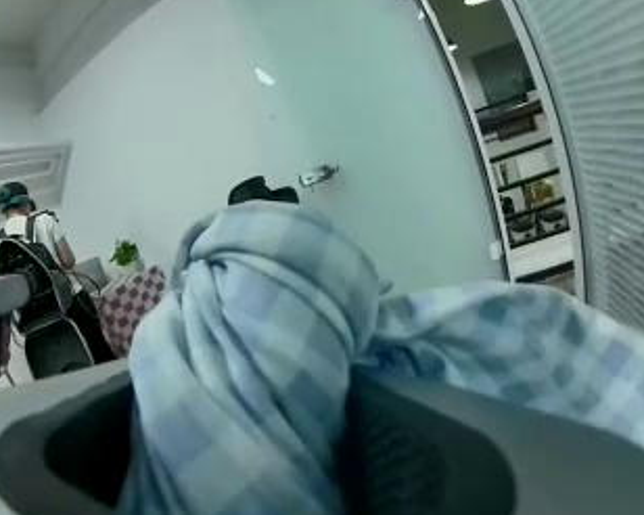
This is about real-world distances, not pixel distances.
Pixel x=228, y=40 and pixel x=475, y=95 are 148.8 cm apart.
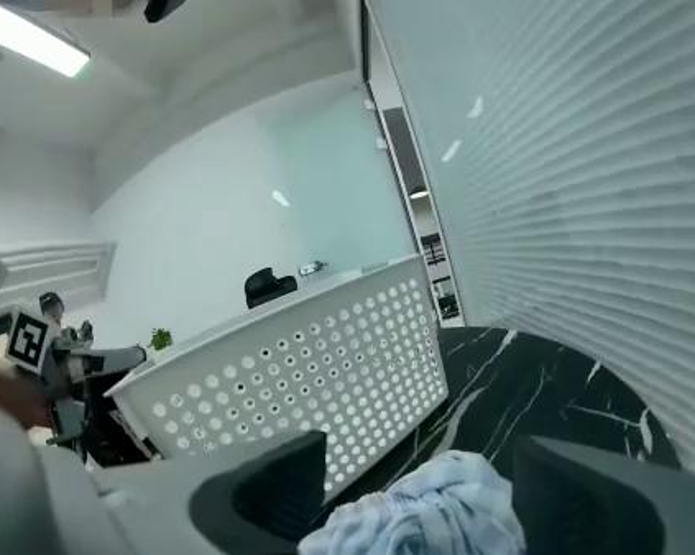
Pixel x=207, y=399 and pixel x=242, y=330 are 6.6 cm apart.
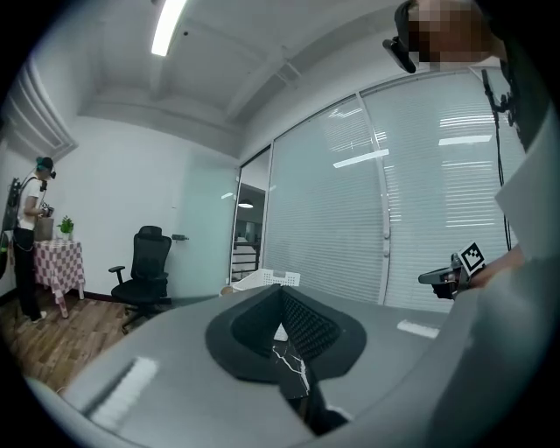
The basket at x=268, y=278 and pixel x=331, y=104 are 163.4 cm apart.
